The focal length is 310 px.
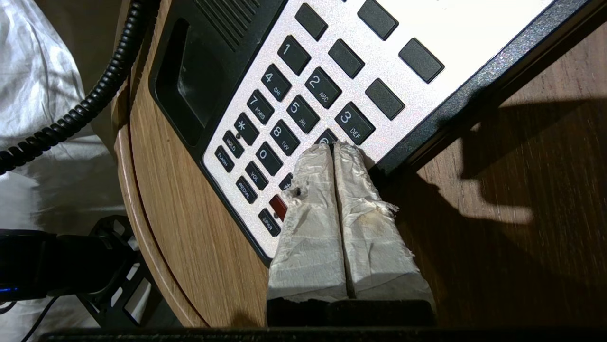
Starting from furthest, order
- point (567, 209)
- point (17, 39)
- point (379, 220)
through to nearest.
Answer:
point (17, 39)
point (567, 209)
point (379, 220)

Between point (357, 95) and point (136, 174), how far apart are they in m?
0.26

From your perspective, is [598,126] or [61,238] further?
[61,238]

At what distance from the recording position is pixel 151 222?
0.29 m

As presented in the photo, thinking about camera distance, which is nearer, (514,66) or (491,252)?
(514,66)

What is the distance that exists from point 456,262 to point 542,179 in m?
0.05

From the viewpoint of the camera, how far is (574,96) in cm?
11.1

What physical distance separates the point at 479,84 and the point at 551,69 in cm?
4.8

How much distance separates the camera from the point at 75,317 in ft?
2.09

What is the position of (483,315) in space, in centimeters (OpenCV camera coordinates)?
(8.6, 6.6, 14.3)

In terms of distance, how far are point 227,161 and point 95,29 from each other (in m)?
0.37

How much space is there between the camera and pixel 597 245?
11.6 centimetres

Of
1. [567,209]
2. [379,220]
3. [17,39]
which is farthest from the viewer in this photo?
[17,39]

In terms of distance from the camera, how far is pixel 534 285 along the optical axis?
130 mm

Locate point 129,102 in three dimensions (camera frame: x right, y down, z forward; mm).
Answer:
(-161, -69, 281)

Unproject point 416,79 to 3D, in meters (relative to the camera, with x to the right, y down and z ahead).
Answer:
(0.038, -0.033, 0.102)

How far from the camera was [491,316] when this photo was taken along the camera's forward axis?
141 mm

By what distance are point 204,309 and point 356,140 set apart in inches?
8.55

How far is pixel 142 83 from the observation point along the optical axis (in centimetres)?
26.5

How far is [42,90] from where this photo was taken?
37.5 centimetres

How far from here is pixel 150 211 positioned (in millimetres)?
288

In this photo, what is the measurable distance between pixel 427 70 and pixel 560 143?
0.217ft

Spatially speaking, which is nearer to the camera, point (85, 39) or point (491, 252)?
point (491, 252)
